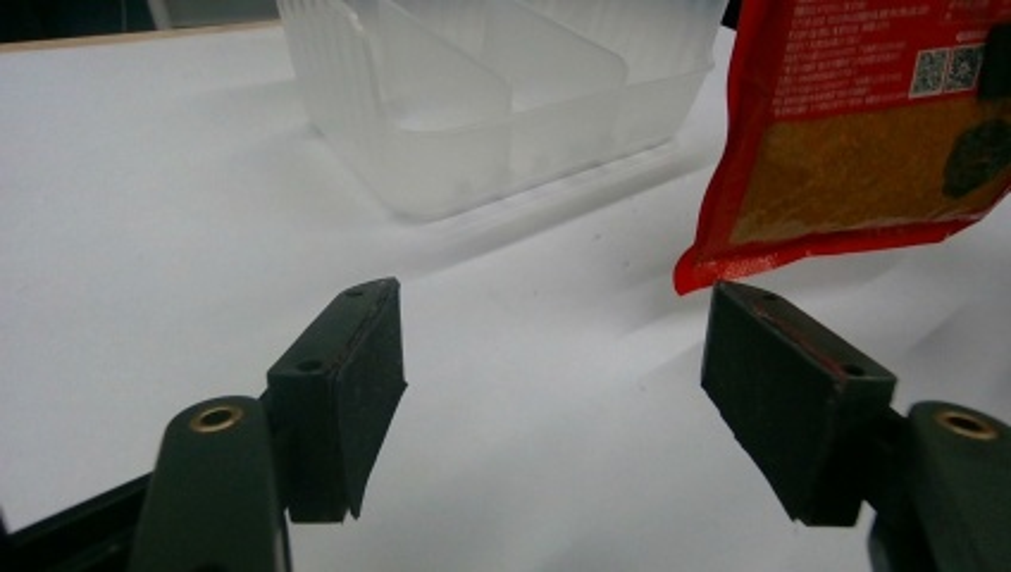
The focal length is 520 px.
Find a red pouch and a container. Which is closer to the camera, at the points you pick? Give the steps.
Red pouch: pixel (854, 117), depth ≈ 17.2 cm
Container: pixel (501, 96), depth ≈ 23.9 cm
Depths: 17.2 < 23.9
Closer: red pouch
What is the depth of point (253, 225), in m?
0.239
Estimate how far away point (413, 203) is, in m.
0.245
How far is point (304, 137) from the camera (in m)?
0.297
